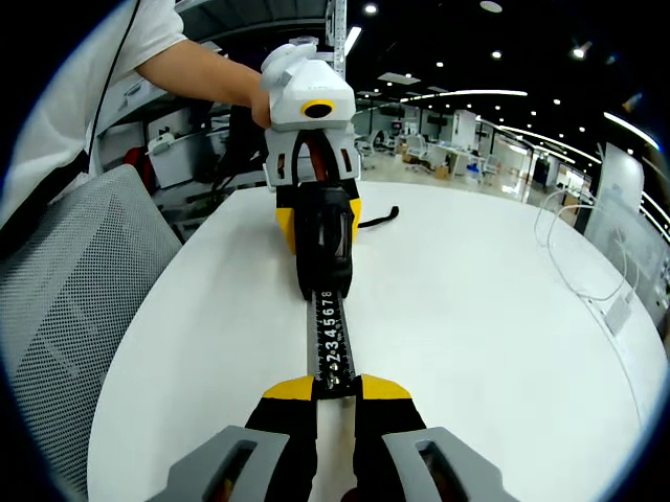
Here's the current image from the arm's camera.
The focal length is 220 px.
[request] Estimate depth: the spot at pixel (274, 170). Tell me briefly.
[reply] Measured from the camera, the spot at pixel (274, 170) is 20 centimetres away.
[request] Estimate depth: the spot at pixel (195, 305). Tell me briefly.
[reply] Measured from the camera, the spot at pixel (195, 305) is 17 centimetres away.
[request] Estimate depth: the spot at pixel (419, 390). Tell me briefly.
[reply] Measured from the camera, the spot at pixel (419, 390) is 12 centimetres away.
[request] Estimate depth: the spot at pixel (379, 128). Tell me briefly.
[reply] Measured from the camera, the spot at pixel (379, 128) is 471 centimetres away.
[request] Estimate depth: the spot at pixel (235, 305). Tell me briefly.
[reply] Measured from the camera, the spot at pixel (235, 305) is 18 centimetres away.
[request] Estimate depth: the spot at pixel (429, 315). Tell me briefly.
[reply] Measured from the camera, the spot at pixel (429, 315) is 17 centimetres away.
